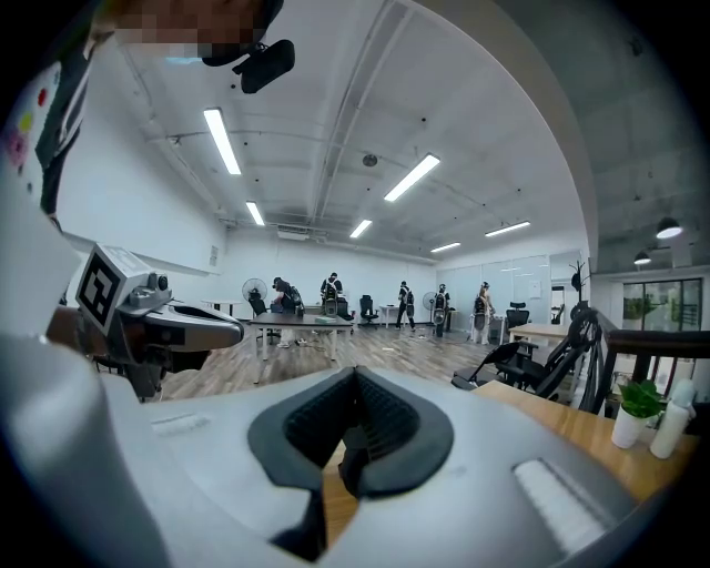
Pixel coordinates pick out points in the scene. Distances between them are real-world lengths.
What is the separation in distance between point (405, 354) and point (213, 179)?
18.249 ft

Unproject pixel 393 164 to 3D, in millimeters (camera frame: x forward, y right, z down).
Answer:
(2864, 745, -2332)

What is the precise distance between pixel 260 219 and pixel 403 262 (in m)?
5.142

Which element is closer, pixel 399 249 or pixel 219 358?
pixel 219 358

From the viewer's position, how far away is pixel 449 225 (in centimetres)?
525.6

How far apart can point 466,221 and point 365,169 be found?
12.555 feet

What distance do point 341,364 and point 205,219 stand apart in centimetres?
486.0

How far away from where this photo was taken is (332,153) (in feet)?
8.262

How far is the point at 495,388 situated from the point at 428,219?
5435mm

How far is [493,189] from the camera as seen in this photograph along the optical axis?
117.81 inches

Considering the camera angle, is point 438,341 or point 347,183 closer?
point 347,183

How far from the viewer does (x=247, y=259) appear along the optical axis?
4993 mm

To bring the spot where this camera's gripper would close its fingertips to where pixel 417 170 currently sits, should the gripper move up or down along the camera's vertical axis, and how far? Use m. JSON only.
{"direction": "up", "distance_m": 1.593}

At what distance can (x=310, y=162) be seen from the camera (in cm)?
272.5

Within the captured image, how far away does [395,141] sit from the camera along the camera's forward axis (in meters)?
2.285

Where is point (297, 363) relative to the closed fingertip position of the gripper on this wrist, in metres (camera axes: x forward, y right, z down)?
(2.372, -0.922, 1.245)

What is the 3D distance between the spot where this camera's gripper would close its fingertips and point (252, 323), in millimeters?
2015

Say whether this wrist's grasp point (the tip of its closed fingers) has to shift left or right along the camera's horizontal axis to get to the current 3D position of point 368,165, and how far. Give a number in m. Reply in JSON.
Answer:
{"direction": "right", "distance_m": 0.188}

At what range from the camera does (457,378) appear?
816mm

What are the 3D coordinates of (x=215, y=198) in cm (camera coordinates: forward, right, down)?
(298.2, -324.7, -197.8)

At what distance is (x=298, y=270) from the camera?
5468mm

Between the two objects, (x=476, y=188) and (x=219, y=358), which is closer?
(x=219, y=358)

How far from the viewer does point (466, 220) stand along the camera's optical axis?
15.366 ft

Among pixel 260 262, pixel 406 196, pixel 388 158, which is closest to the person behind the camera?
pixel 388 158

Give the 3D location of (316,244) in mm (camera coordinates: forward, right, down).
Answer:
(5658, -1344, -1332)

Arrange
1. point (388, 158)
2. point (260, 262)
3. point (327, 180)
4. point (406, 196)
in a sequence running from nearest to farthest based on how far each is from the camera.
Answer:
point (388, 158) < point (327, 180) < point (406, 196) < point (260, 262)

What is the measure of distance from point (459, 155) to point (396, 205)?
2207 mm
